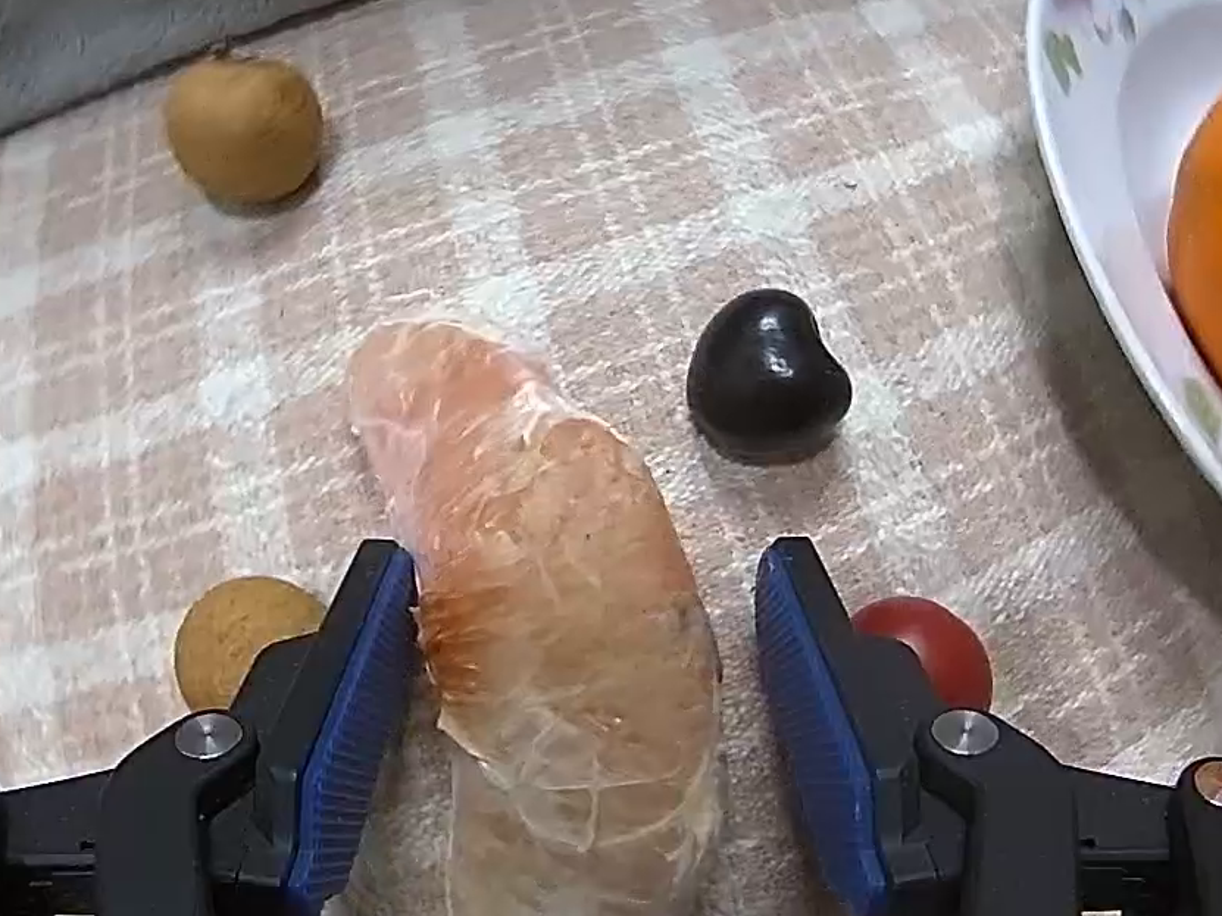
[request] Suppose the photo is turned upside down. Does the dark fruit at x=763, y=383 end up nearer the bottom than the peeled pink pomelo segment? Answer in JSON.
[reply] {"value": "yes"}
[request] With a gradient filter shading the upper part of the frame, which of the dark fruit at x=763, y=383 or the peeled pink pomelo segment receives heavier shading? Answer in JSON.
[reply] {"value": "the dark fruit"}
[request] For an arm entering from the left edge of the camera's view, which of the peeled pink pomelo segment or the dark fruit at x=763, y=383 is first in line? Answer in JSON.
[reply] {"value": "the peeled pink pomelo segment"}
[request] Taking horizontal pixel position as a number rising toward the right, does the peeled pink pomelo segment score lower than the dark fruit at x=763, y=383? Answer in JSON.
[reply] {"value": "yes"}
